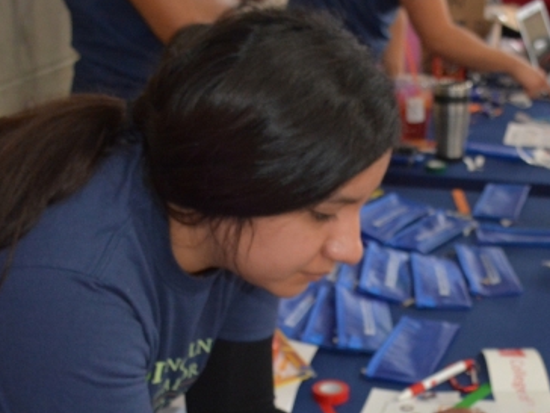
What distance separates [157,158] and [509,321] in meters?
0.89

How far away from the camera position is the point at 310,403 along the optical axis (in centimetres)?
150

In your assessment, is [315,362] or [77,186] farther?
[315,362]

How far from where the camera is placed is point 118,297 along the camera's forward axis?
40.2 inches

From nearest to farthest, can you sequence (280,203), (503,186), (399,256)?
(280,203)
(399,256)
(503,186)

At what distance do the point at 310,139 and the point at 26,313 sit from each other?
0.32 m

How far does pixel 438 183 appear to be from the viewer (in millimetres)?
2507

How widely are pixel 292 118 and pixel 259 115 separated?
3 centimetres

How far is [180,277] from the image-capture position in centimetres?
112

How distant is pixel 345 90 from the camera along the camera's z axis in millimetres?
1038

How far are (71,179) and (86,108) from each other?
115 mm

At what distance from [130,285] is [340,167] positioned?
0.25 metres

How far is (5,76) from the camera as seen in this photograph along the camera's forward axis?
7.92 feet

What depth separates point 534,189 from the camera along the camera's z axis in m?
2.42

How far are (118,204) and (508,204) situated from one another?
1.38 meters

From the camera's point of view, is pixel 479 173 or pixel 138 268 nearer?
pixel 138 268

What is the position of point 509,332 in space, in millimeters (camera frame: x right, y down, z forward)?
(416, 223, 1671)

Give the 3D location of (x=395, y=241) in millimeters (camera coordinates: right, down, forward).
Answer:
(258, 74, 2066)

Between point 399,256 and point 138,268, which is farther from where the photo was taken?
point 399,256

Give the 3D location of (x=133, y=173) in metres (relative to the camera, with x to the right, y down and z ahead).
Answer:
(-0.15, -0.04, 1.10)

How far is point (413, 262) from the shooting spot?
1.94 m

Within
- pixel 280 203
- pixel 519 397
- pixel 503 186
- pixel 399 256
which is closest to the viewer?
pixel 280 203

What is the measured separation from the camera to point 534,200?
2.36 metres
